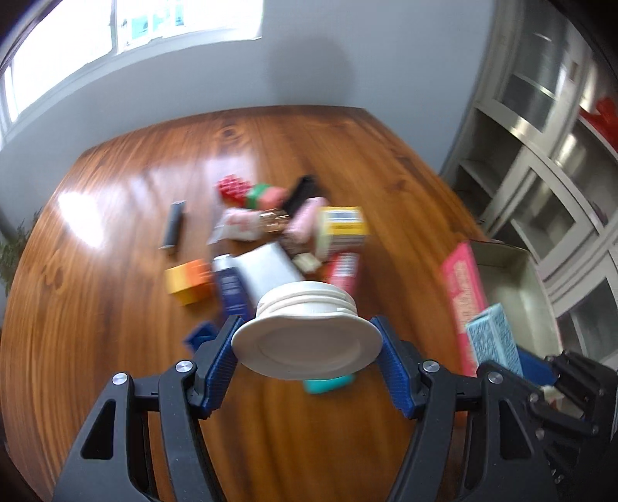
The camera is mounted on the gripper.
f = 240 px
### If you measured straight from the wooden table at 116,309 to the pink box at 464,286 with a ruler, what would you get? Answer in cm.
43.1 centimeters

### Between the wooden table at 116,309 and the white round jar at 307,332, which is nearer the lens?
the white round jar

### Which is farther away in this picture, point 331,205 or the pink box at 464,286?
point 331,205

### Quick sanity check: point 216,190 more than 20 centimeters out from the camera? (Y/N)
Y

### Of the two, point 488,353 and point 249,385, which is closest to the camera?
point 488,353

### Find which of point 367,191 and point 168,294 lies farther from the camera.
point 367,191

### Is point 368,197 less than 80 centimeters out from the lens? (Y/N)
Y

